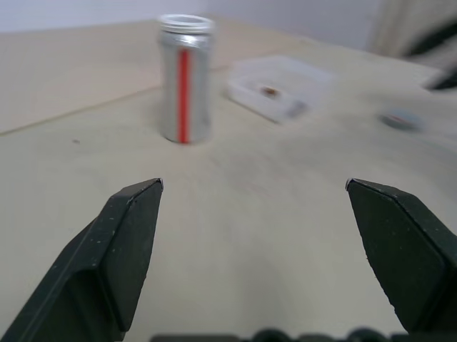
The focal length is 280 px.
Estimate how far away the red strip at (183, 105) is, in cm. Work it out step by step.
True size ≈ 9.0 cm
Edge pixels: (183, 142), (184, 49)
Size in pixels = √((184 - 183)² + (142 - 49)²) = 93 px
Depth = focal length × true size / size in pixels = 280 × 9.0 / 93 = 27.1 cm
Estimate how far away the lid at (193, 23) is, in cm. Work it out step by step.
True size ≈ 4.7 cm
Edge pixels: (161, 23), (213, 23)
Size in pixels = 213 - 161 = 52 px
Depth = focal length × true size / size in pixels = 280 × 4.7 / 52 = 25.3 cm
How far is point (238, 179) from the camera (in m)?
0.250
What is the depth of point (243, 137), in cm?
31.5
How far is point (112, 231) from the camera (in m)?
0.064
